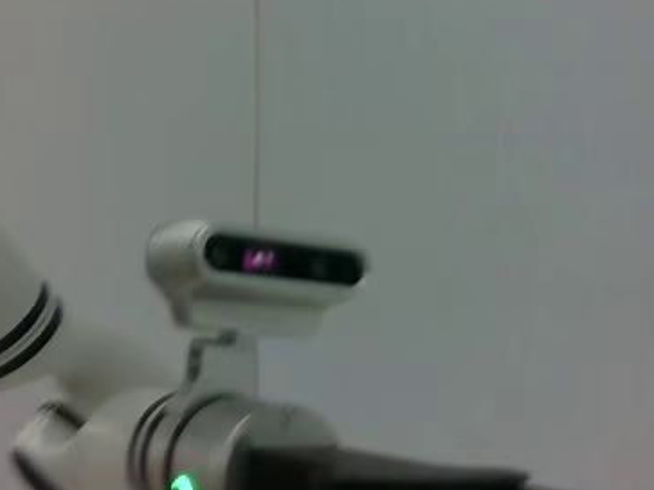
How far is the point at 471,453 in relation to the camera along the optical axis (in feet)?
2.797

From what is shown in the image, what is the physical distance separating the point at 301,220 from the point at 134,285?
13.6cm

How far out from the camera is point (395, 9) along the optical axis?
842 millimetres

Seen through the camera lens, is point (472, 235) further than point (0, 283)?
Yes

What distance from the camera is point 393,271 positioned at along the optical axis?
2.774ft

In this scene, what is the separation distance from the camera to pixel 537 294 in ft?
2.816

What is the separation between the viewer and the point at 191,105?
825 mm

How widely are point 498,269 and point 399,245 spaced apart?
0.081m

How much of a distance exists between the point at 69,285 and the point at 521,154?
36.2 cm

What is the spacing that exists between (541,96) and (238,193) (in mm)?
250

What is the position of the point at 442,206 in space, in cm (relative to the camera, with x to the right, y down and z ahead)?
(9.0, -3.0, 84.9)

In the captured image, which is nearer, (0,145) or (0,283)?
(0,283)

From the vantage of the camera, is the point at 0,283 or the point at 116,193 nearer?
the point at 0,283

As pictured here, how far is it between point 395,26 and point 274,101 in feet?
0.365

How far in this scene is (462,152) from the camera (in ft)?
2.790

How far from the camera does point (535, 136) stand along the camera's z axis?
0.857 meters

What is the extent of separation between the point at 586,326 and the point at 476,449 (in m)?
0.130

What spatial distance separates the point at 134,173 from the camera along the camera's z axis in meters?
0.821

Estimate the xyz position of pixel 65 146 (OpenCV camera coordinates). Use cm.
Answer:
(-19.5, -7.3, 81.6)

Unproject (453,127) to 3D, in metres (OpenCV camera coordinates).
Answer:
(0.099, -0.092, 0.849)

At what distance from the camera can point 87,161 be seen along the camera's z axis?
2.683 ft
